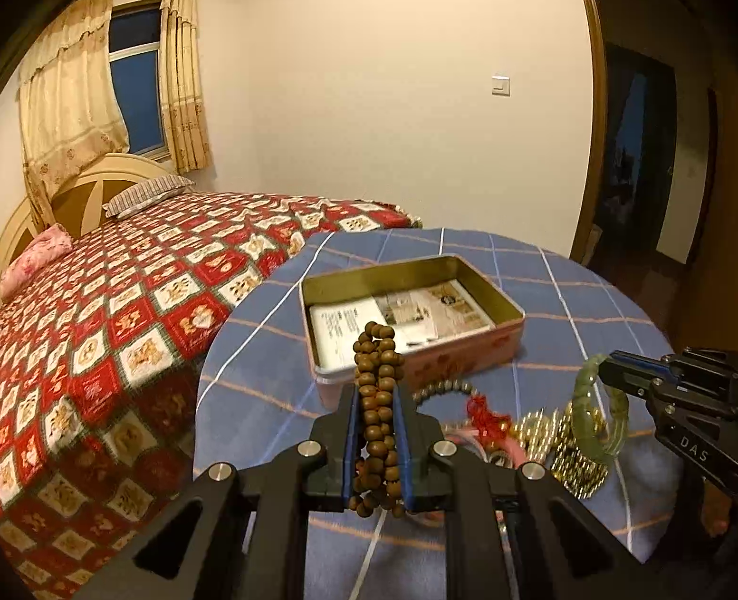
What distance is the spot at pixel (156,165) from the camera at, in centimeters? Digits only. 152.4
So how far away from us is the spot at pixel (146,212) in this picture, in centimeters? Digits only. 126.3
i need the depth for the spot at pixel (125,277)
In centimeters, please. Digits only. 50.4
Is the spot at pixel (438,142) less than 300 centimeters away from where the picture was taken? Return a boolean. true
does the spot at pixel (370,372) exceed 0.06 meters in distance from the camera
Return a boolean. true
